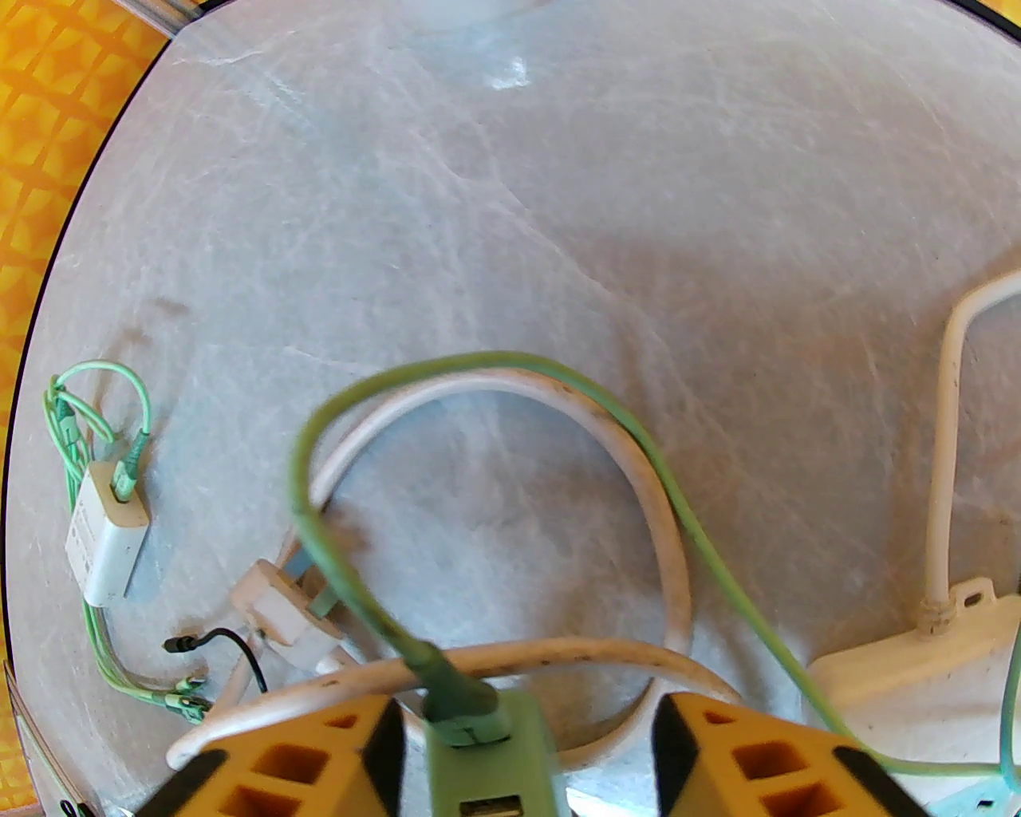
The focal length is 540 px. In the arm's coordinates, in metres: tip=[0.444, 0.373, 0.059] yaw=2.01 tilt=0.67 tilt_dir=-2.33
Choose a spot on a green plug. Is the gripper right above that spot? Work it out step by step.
Green plug: at (486, 766)
Where the gripper would land: (575, 637)
Error right in the picture ~ -0.008 m
Error up in the picture ~ -0.017 m
Picture right, in the arm's axes = (cos(yaw), sin(yaw)) = (cos(2.01), sin(2.01)) = (-0.425, 0.905)
Picture up, in the arm's axes = (-sin(yaw), cos(yaw)) = (-0.905, -0.425)
Move = error right * picture right + error up * picture up = -0.008 * (-0.425, 0.905) + (-0.017) * (-0.905, -0.425) = (0.019, 0.000) m
Target = tip + move = (0.444, 0.373) + (0.019, 0.000) = (0.463, 0.373) m
Length of the move = sqrt(0.019**2 + 0.000**2) = 0.019 m
Lined up (within 0.02 m)? 0.019 < 0.02, so yes
